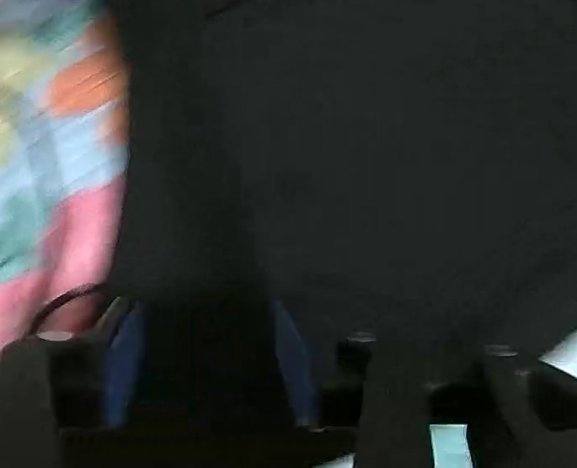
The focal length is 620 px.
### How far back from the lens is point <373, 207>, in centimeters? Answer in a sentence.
The camera is 26.6 cm from point <373, 207>.

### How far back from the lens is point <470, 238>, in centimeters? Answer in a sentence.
The camera is 24.8 cm from point <470, 238>.

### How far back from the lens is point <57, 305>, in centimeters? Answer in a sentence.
The camera is 26.7 cm from point <57, 305>.

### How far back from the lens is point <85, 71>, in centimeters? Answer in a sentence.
The camera is 36.6 cm from point <85, 71>.

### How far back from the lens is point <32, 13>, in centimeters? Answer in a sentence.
The camera is 42.6 cm from point <32, 13>.

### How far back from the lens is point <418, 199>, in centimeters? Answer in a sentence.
The camera is 26.5 cm from point <418, 199>.

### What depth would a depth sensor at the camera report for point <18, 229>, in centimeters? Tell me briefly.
30.1 cm from the camera.

